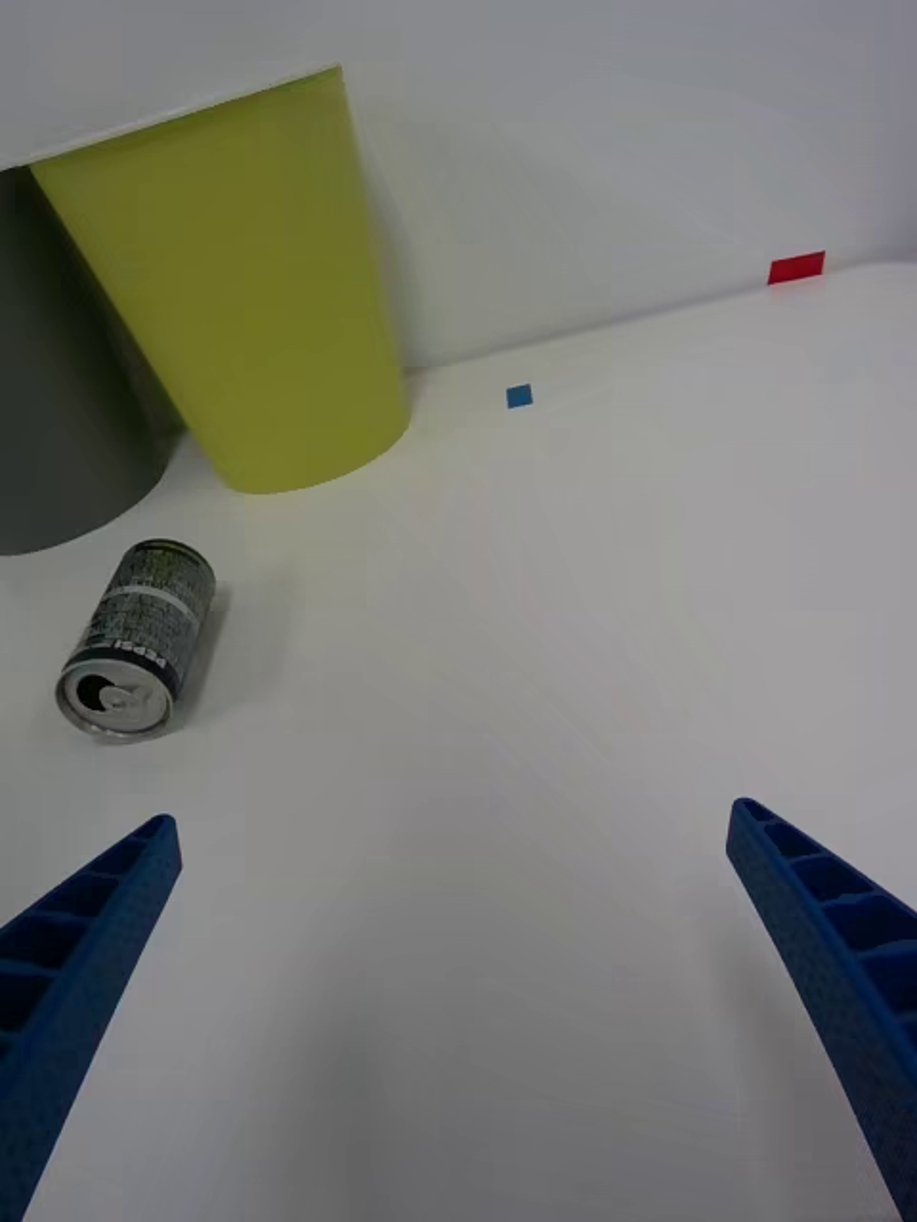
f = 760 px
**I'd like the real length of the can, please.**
111 millimeters, roughly.

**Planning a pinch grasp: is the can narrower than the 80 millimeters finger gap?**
yes

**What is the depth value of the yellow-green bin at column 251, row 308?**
Looks like 445 millimeters.

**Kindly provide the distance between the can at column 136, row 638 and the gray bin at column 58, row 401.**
Close to 258 millimeters.

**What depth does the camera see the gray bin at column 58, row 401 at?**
Looks like 509 millimeters.

